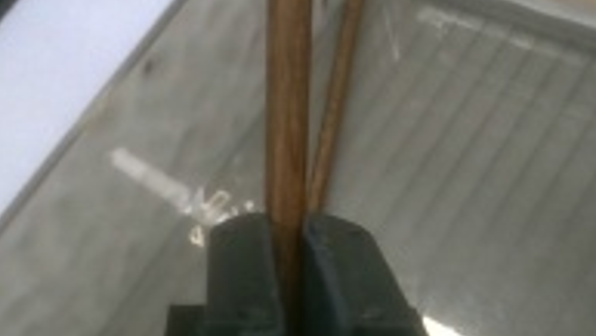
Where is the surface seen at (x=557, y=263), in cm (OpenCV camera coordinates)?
(8.1, 3.1, 22.0)

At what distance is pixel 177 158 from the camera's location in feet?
0.789

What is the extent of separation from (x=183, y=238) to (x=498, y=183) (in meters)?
0.114

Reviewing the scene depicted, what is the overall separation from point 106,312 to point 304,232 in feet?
0.566

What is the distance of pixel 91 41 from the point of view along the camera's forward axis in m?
0.317

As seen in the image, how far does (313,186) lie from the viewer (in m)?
0.246

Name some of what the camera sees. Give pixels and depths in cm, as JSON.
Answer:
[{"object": "thin brown chopstick", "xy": [285, 38], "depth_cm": 8.6}]

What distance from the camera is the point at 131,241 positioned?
0.237 m

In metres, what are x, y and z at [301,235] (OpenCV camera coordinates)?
(0.000, 0.009, 0.091)

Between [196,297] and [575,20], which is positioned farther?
[575,20]

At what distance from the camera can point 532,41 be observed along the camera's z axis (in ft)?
0.856

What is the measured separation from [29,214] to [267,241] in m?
0.127

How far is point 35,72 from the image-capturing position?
1.032 ft

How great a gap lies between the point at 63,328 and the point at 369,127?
0.134 metres

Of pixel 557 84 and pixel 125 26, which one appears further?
pixel 125 26

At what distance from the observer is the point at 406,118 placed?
10.09 inches

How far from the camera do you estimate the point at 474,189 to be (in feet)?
0.778

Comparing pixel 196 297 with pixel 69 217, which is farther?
pixel 196 297
